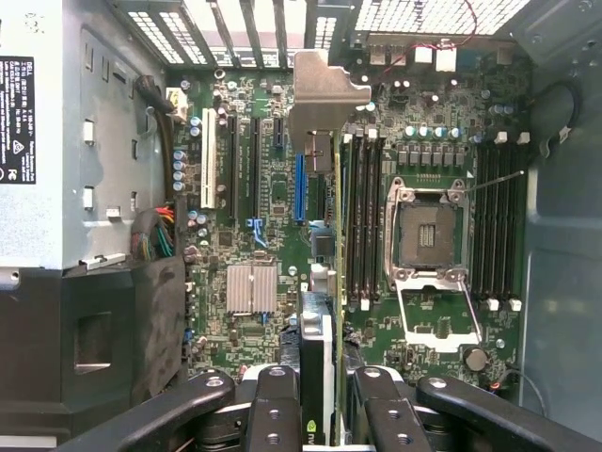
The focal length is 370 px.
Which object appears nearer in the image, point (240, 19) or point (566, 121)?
point (240, 19)

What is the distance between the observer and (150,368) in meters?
0.25

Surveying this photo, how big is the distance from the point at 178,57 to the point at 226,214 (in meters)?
0.14

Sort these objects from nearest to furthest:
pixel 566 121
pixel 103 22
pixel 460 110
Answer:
pixel 103 22
pixel 566 121
pixel 460 110

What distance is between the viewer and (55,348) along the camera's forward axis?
0.19 m

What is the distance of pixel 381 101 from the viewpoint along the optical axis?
13.06 inches

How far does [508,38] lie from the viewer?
294 mm

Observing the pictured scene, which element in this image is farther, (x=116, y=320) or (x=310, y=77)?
(x=116, y=320)

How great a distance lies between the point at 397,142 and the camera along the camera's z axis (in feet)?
1.09

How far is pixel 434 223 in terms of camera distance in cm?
33.5

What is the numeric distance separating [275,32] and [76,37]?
127 millimetres

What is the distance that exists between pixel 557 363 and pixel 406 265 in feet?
0.46

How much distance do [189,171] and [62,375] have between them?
191 millimetres

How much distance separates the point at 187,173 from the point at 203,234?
2.23 inches

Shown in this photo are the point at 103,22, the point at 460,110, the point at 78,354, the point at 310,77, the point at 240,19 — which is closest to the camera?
the point at 310,77

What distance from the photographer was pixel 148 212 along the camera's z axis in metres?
0.28

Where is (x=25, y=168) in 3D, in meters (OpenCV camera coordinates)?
(-0.141, -0.032, 0.189)

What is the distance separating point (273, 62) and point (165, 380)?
0.894 ft

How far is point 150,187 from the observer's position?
304 mm

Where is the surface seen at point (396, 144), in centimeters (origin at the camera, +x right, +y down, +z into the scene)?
(8.7, -7.7, 33.3)

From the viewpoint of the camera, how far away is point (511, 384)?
341 millimetres

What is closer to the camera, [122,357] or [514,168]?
[122,357]

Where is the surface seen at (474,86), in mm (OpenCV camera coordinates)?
(158, -130, 332)
